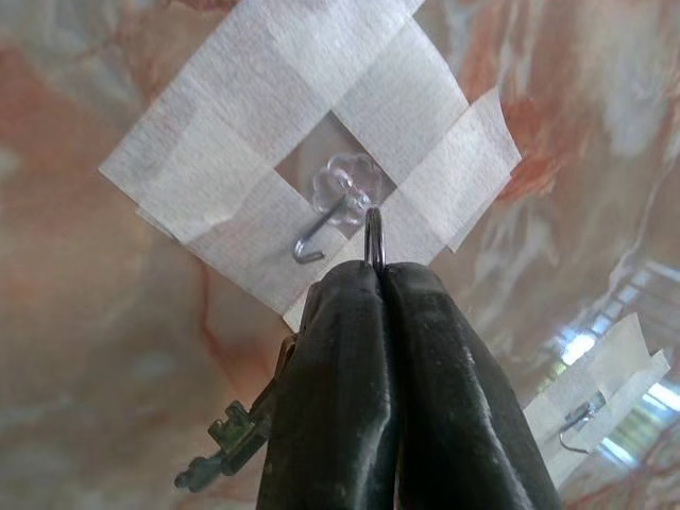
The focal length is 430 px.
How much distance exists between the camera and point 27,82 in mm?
91

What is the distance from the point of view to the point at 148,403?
0.138 m

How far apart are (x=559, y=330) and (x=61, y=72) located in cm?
21.8

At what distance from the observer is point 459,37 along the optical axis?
4.79 inches

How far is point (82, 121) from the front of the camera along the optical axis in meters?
0.098

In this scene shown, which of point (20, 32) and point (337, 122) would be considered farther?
point (337, 122)

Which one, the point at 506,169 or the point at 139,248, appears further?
the point at 506,169

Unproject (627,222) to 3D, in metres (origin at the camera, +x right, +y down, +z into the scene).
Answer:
(0.129, -0.013, 0.191)

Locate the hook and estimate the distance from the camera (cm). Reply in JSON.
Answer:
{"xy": [324, 217], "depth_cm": 13.1}

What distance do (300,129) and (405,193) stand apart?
4.1cm

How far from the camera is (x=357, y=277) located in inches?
3.39

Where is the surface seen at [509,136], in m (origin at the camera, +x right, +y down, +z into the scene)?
(0.057, -0.039, 0.144)

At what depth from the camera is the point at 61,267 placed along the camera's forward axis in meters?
0.109

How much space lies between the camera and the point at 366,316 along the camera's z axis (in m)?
0.069

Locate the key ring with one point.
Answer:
[372,237]

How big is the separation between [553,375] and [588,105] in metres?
0.141

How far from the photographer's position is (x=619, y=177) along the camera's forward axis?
0.175 metres

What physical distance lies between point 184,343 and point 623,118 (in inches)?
6.92

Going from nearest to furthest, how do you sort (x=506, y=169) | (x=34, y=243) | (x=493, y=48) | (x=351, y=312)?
(x=351, y=312) → (x=34, y=243) → (x=493, y=48) → (x=506, y=169)
